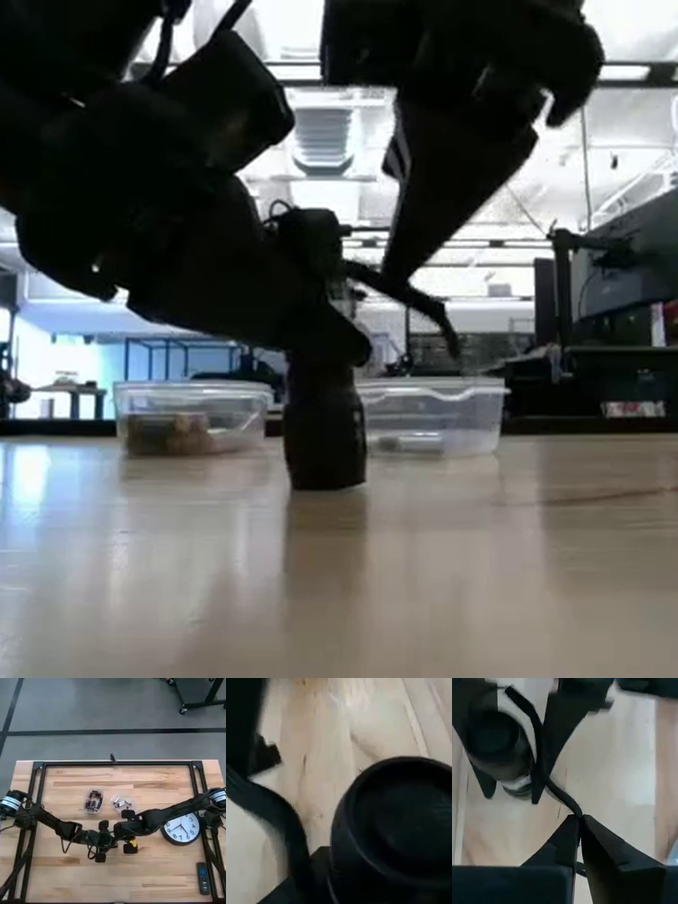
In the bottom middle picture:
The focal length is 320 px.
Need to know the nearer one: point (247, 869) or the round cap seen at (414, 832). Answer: The round cap seen at (414, 832)
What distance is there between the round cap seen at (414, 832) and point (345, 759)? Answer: 15.8 centimetres
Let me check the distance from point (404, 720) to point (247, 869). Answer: 15.5 centimetres
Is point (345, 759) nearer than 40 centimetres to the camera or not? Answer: Yes
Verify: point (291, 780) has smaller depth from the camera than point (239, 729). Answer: No
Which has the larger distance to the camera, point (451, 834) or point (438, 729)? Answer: Point (438, 729)
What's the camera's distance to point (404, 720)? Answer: 24.2 centimetres
